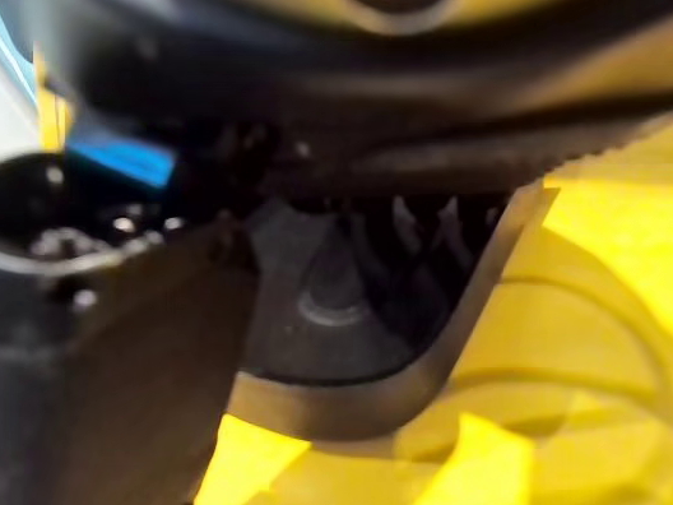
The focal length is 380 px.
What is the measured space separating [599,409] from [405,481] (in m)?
0.06

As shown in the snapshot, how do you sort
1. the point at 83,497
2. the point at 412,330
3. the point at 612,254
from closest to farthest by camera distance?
the point at 83,497, the point at 412,330, the point at 612,254

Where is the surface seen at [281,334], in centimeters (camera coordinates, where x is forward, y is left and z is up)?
(10.2, 1.4, -2.2)

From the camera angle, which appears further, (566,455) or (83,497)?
(566,455)

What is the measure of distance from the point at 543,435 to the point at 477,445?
1.9 centimetres

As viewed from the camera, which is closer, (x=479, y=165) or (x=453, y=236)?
(x=479, y=165)

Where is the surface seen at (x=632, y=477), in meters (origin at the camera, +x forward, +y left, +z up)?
(0.094, -0.078, -0.059)

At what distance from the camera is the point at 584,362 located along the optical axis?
0.11 m

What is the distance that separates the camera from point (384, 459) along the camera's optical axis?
0.11 m

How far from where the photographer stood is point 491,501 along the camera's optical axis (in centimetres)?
9.9

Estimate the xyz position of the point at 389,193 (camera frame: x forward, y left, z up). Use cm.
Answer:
(6.8, -0.9, 1.0)

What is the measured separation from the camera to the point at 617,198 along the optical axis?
0.16 meters

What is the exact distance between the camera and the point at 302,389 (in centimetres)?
9.3

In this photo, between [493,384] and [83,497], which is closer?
[83,497]

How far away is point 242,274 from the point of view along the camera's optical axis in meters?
0.06

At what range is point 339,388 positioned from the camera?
92 millimetres

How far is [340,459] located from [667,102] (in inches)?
4.37

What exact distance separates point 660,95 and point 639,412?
0.09 meters

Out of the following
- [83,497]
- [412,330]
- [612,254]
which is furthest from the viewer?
[612,254]

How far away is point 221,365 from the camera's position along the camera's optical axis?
0.06m

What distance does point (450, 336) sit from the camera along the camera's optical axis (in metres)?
0.10

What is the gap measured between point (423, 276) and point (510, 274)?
54 millimetres

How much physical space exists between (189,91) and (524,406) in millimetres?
117
